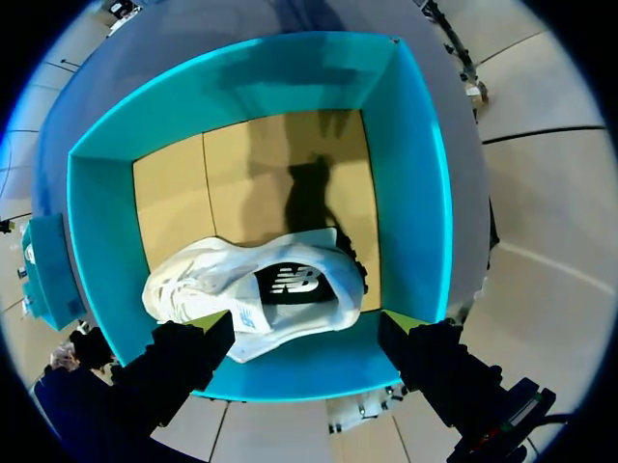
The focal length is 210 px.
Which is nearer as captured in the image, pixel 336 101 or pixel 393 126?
pixel 393 126

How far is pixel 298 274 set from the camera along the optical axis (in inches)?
8.73

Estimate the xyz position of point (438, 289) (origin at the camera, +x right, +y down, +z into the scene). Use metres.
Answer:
(0.102, 0.041, 0.130)

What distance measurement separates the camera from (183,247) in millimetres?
254

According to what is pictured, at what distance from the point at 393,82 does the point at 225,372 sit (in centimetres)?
33.0

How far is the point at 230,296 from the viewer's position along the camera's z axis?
6.01 inches

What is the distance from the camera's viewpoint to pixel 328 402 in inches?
42.67

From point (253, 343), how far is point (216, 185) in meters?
0.20

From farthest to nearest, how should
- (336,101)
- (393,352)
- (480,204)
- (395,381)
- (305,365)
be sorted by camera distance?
(480,204) > (336,101) > (305,365) > (395,381) > (393,352)

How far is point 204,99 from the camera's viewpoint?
151mm

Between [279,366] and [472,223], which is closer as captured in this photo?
[279,366]

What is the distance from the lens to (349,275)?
161mm

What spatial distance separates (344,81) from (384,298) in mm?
272

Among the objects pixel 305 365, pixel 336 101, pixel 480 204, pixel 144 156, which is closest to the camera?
pixel 305 365

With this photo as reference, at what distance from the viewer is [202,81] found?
0.12m

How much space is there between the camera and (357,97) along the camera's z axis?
19.7 centimetres

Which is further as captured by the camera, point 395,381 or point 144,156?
point 144,156

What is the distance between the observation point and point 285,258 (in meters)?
0.17

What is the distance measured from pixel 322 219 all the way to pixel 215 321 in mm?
187

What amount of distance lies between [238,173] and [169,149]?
0.12 metres

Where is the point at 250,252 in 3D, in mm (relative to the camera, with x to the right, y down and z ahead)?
(-54, 15, 189)

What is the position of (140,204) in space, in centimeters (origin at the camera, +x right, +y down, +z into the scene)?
(-26.4, -5.1, 24.1)
